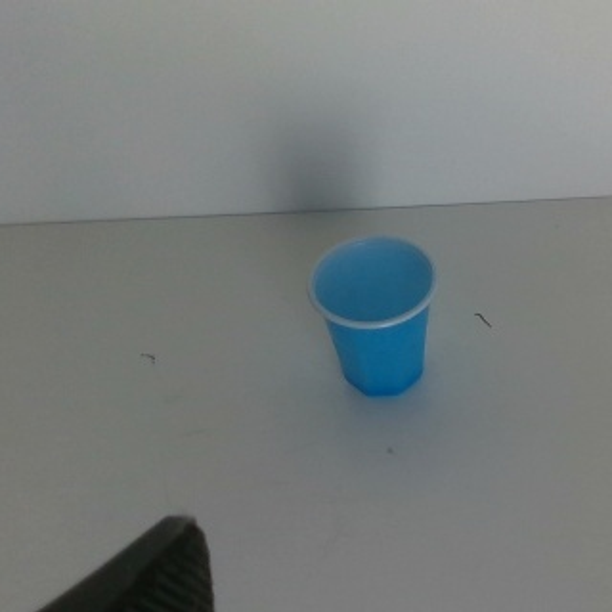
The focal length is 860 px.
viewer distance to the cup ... 50.1 cm
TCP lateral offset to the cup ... left 3.9 cm
